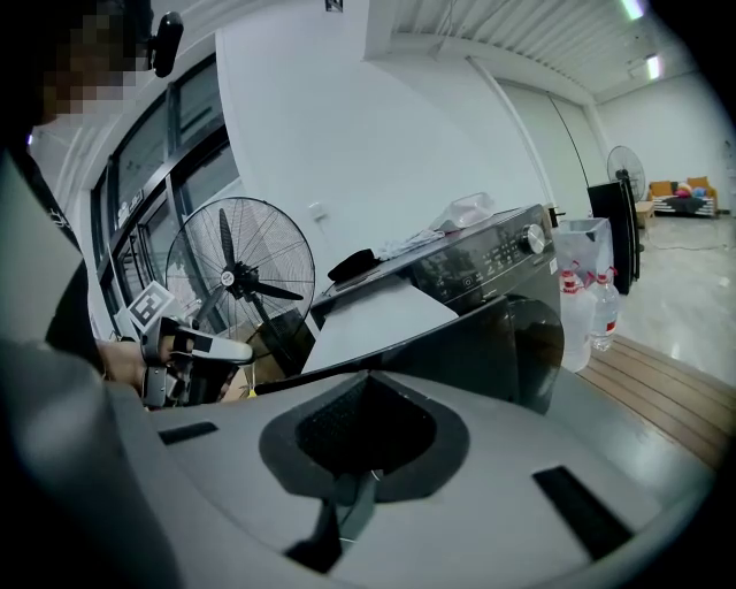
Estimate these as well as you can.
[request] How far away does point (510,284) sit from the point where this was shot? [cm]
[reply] 30.3cm
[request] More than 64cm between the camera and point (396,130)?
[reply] yes
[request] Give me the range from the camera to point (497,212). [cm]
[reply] 45.1cm
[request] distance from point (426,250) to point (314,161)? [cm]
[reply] 103.2cm
